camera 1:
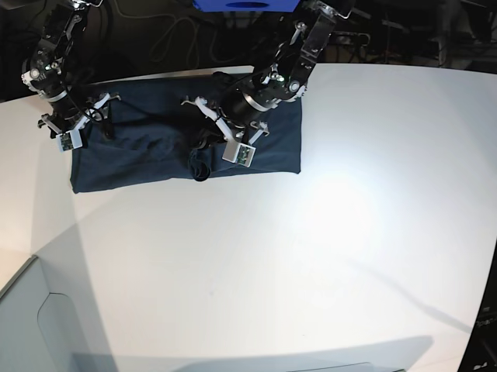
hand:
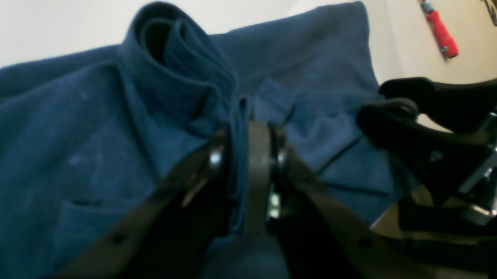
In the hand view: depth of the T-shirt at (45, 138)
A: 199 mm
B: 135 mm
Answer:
B
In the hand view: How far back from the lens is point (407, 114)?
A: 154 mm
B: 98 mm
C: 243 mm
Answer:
C
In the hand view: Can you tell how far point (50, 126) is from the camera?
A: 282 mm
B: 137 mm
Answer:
B
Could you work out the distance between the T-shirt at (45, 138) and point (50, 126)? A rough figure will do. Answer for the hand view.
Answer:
7 mm
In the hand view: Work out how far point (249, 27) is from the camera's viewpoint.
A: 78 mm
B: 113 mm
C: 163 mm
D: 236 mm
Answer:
D
